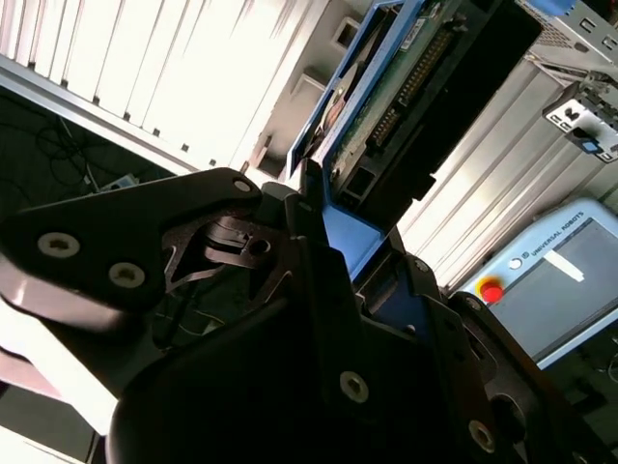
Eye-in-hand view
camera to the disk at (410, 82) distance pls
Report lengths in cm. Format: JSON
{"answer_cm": 11.8}

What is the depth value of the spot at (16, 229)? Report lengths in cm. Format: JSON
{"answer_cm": 6.7}

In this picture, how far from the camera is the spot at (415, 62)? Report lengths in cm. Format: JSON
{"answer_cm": 11.6}

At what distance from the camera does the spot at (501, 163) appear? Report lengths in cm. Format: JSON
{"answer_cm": 49.1}

